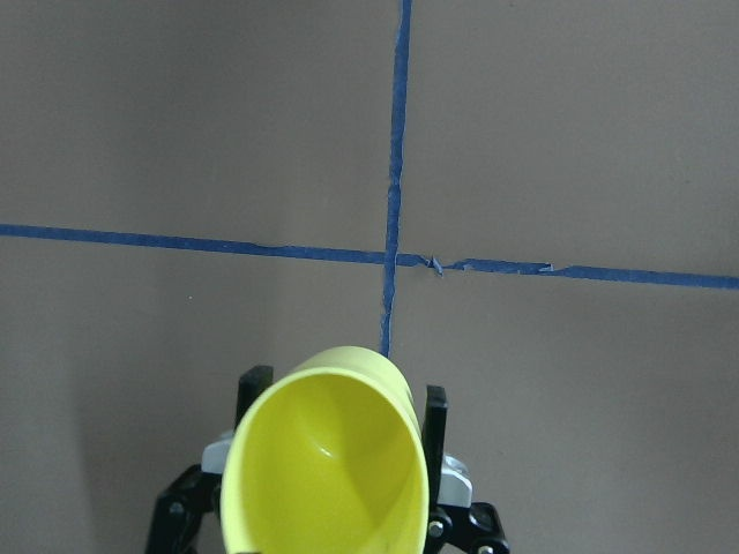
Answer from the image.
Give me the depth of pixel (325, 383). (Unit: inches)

8.7 inches

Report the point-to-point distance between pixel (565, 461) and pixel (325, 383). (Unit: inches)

12.8 inches

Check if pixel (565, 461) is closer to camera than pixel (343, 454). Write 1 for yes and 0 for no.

0

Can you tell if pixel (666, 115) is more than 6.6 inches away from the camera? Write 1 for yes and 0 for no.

1

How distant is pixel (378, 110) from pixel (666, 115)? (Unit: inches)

8.2 inches

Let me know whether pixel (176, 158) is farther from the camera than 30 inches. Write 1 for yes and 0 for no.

0

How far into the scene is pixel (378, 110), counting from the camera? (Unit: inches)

15.6 inches

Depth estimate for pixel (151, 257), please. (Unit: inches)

17.4 inches

